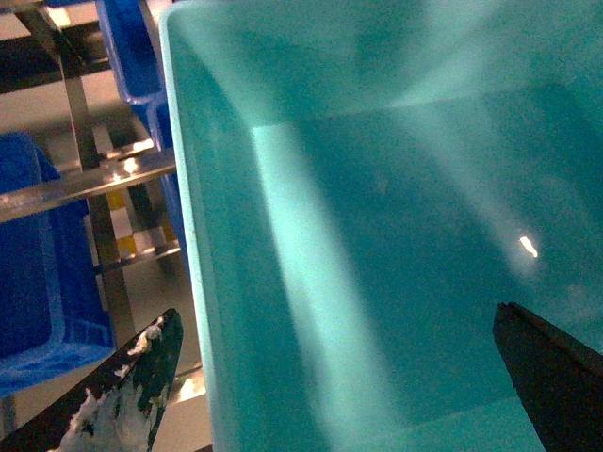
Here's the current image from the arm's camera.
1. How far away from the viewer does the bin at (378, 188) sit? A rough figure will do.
272 millimetres
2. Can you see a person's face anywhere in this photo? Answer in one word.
No
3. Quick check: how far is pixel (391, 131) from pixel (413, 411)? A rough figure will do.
194 millimetres
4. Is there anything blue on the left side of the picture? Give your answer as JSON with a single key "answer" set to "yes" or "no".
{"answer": "yes"}
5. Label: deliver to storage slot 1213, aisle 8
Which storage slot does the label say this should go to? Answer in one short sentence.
It should go to storage slot 1213.
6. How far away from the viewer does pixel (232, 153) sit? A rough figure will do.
256 millimetres
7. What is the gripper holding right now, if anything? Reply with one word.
Nothing
